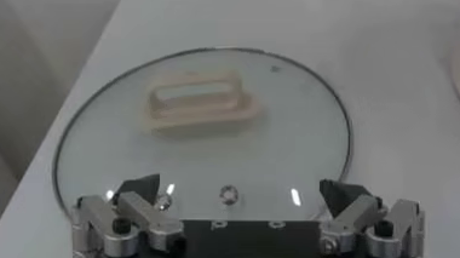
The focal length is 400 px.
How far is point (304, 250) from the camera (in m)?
0.146
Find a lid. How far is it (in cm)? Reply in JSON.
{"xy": [222, 119], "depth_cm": 35.7}
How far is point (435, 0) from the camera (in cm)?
54.5
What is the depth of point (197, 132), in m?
0.386
